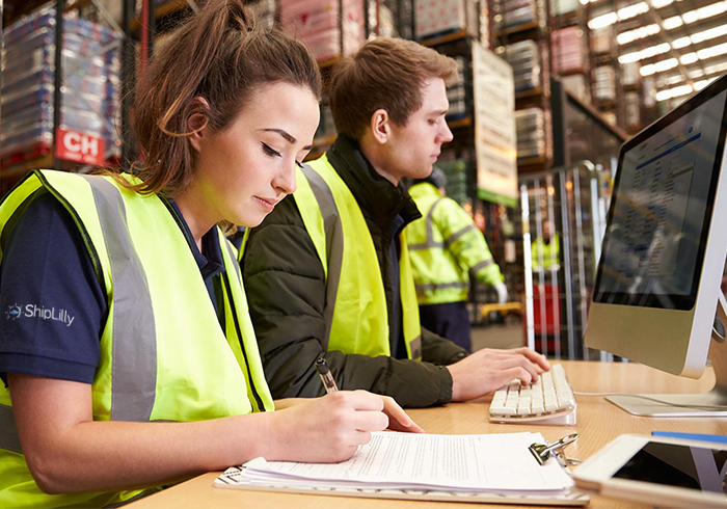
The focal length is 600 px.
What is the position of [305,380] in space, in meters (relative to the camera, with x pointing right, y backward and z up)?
(-0.11, -1.17, -0.25)

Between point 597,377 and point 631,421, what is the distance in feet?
1.76

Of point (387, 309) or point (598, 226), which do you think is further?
point (598, 226)

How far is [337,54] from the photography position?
144 inches

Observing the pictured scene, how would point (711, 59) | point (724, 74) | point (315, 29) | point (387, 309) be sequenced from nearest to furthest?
point (724, 74)
point (387, 309)
point (315, 29)
point (711, 59)

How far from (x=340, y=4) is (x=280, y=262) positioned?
9.36 ft

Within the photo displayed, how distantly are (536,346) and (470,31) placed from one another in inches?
101

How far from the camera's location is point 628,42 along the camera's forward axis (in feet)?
43.2

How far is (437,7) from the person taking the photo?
185 inches

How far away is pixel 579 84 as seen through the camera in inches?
281

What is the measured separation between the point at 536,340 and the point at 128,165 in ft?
9.45

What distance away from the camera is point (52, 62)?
3068mm

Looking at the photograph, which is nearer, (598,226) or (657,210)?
(657,210)

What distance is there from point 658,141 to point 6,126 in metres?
3.19

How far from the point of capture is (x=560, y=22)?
7535 millimetres

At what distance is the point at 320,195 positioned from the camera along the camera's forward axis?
4.80 ft

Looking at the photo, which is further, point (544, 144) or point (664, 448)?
point (544, 144)

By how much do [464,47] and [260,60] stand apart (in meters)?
4.12

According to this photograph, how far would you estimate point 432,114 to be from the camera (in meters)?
1.70

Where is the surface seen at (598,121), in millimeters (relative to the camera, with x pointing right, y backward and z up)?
(1429, -3666, 811)

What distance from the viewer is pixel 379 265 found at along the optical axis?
5.15 ft

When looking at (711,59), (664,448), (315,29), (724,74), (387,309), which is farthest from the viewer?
(711,59)

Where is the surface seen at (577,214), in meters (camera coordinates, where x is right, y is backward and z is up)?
(1.12, -3.16, 0.21)
